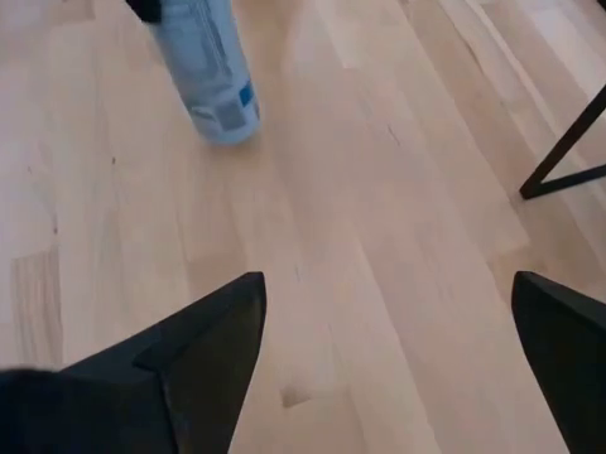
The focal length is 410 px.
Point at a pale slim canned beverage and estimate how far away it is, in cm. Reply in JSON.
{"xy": [192, 24], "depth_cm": 27.1}
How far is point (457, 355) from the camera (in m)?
0.309
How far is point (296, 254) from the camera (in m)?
0.336
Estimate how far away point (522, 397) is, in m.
0.299
